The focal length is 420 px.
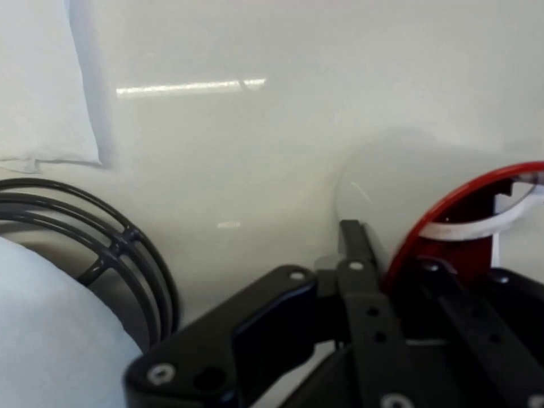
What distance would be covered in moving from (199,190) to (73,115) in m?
0.08

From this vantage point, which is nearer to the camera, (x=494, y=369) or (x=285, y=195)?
(x=494, y=369)

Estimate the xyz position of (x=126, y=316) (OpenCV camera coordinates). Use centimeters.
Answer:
(-9.6, 7.5, 28.1)

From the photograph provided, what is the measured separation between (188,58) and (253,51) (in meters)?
0.04

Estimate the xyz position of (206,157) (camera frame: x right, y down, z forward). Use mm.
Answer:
(-38, -27, 244)

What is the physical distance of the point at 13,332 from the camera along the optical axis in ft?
0.58

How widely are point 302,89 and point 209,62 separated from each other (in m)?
0.05

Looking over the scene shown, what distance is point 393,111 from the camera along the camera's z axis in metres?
0.23

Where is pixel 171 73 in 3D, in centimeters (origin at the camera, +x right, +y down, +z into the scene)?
(-5.4, -7.1, 22.8)

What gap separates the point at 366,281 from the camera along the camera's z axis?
0.386 feet

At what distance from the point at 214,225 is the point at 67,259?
0.10 m

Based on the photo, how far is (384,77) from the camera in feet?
0.72

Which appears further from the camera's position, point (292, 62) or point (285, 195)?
point (285, 195)

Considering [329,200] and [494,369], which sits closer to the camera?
[494,369]

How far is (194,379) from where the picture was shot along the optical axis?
0.08m

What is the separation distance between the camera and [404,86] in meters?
0.22

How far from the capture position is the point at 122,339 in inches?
8.82

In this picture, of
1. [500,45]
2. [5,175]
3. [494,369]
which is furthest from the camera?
[5,175]

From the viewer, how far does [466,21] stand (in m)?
0.21

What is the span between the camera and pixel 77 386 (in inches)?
7.28

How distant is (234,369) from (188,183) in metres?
0.17

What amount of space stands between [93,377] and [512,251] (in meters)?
0.24

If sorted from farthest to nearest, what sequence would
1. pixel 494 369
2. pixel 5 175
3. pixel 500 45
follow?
pixel 5 175
pixel 500 45
pixel 494 369
